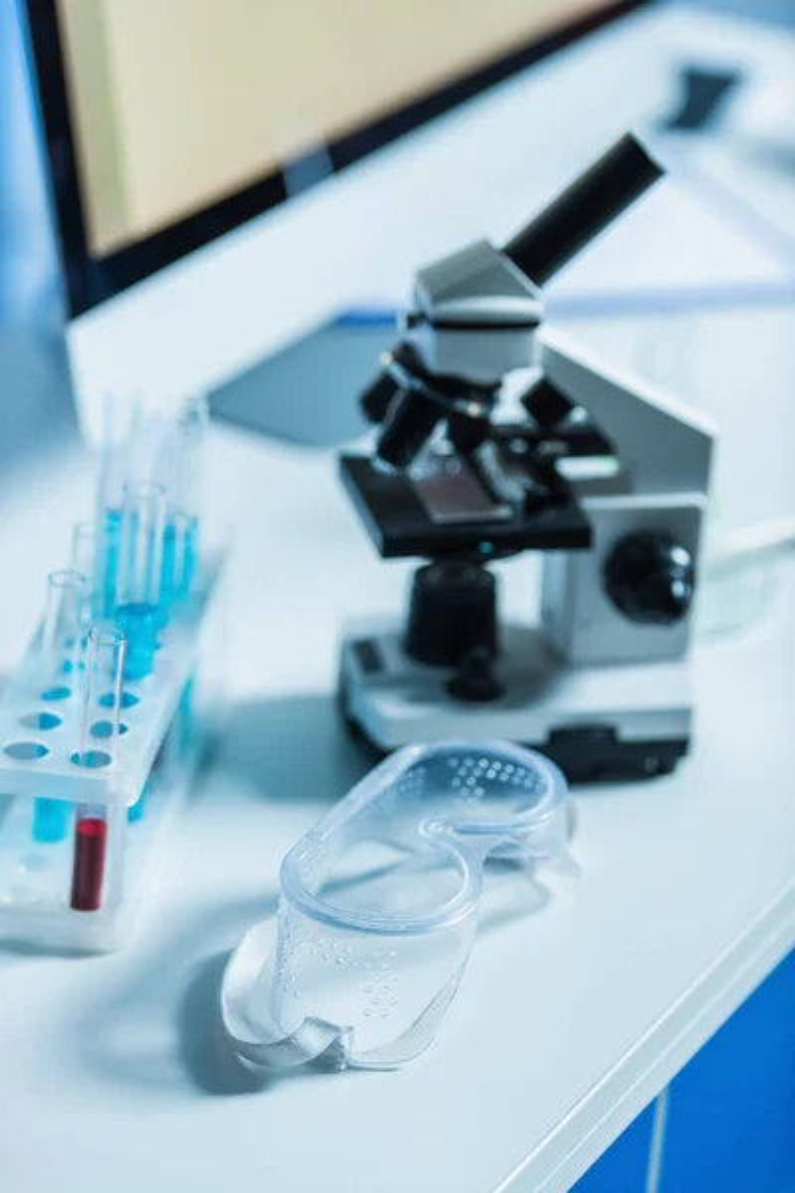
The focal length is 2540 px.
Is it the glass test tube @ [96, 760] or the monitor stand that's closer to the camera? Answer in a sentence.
Of the glass test tube @ [96, 760] and the monitor stand, the shallower in depth is the glass test tube.
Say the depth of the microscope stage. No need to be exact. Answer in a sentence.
The camera is separated from the microscope stage by 1.15 m.
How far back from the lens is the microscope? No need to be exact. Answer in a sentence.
Seen from the camera, the microscope lies at a depth of 1.20 m.
